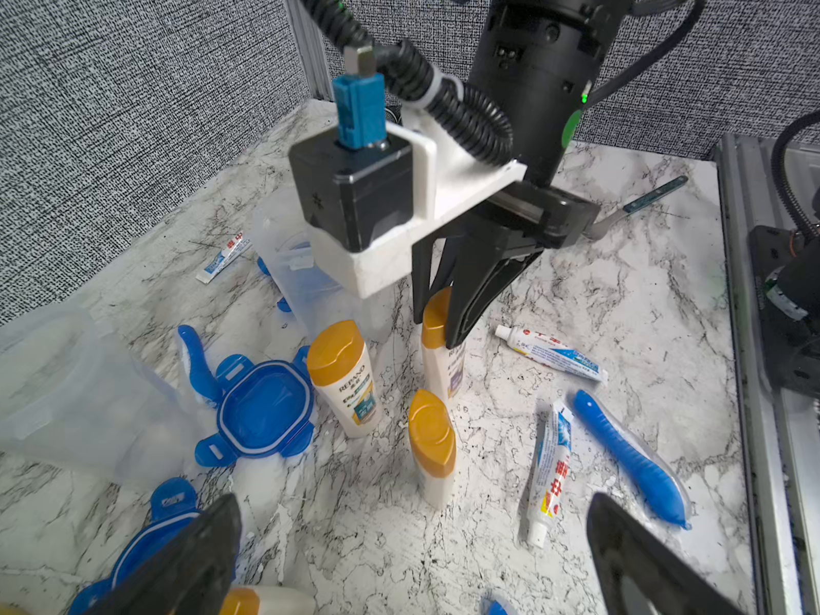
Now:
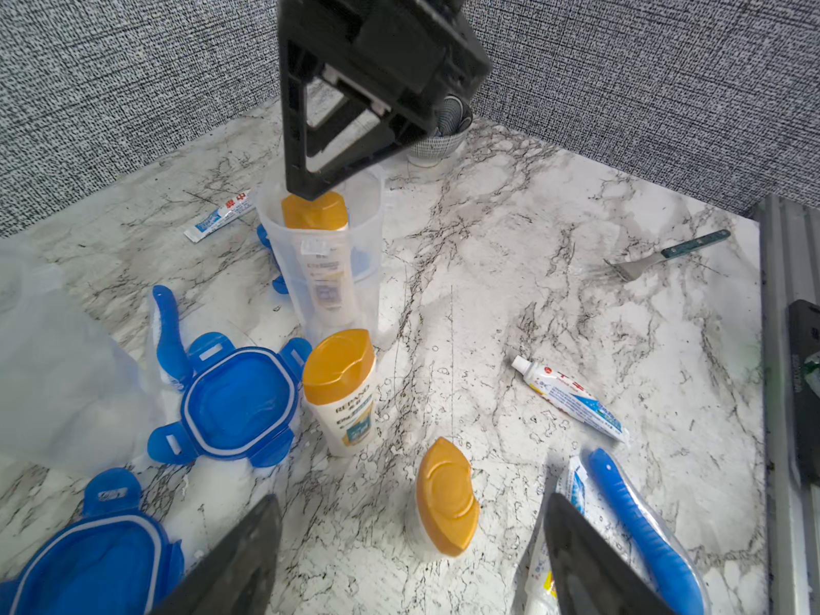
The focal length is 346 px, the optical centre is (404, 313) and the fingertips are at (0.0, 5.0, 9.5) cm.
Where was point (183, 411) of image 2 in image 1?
[219, 423]
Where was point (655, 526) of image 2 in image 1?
[635, 446]
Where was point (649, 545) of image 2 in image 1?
[632, 463]
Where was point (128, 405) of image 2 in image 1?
[174, 425]
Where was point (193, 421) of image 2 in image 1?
[228, 430]
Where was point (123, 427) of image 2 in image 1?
[173, 443]
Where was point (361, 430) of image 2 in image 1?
[367, 408]
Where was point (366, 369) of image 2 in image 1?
[359, 350]
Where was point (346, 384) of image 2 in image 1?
[342, 364]
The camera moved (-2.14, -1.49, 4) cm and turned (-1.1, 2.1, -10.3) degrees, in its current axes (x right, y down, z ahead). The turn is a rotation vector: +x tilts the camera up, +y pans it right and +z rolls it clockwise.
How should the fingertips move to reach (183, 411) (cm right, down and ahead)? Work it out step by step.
Same point in image 1: (219, 423)
Lens distortion: small, but non-square pixels can throw off triangulation
Depth by eye ~ 25.7 cm
Right of the camera ~ -16.5 cm
Down from the camera ~ 6.8 cm
From the fingertips = (right, down, depth) - fingertips = (-16.5, 6.8, 25.7) - (0.0, 5.0, 9.5) = (-16.5, 1.8, 16.2) cm
Between the fingers? no
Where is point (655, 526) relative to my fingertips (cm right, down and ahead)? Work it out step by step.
Same point in image 1: (635, 446)
Lens distortion: small
Without the rotation = (635, 446) rotated by (1.1, -2.1, 10.3) degrees = (590, 472)
Disparity in x = 590 - 655 = -65 px
Pixels from centre = 590 - 404 = 186 px
Depth = (focal length * move right - pixels from centre * move ahead) / disparity = (346 * (-2.14) - 186 * 4) / (-65) = (-740.44 - 744) / (-65) = -1484.44 / (-65) = 22.8 cm
Right of the camera ~ 16.5 cm
Down from the camera ~ 13.2 cm
From the fingertips = (right, down, depth) - fingertips = (16.5, 13.2, 22.8) - (0.0, 5.0, 9.5) = (16.5, 8.2, 13.3) cm
Between the fingers? no
